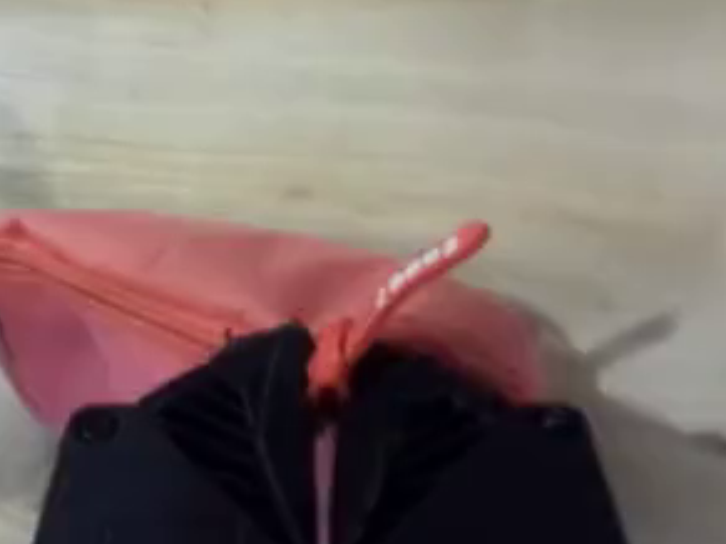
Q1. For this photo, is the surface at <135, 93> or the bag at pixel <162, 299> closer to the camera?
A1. bag at pixel <162, 299>

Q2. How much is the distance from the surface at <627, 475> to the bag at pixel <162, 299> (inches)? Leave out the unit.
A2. 5.8

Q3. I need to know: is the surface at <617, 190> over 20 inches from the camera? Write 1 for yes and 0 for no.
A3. 0

